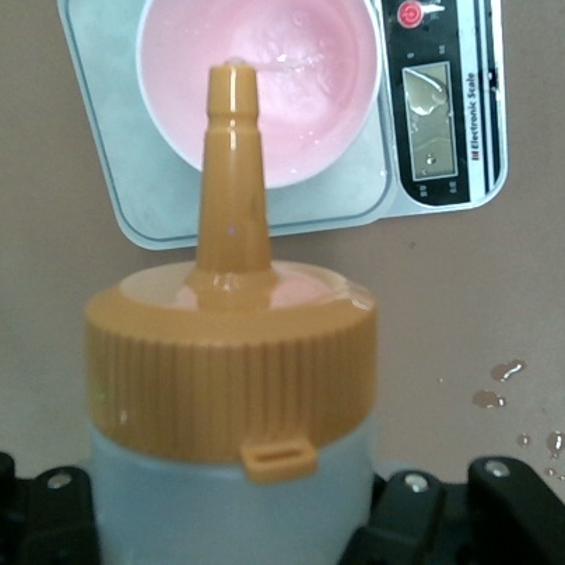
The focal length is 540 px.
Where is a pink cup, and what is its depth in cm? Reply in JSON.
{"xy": [298, 37], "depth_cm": 23.1}
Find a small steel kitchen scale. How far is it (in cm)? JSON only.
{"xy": [425, 153], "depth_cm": 26.4}
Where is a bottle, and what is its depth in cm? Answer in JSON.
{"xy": [230, 358], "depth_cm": 8.7}
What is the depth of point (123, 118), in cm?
26.3
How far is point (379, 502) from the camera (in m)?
0.106
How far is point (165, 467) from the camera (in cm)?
8.8
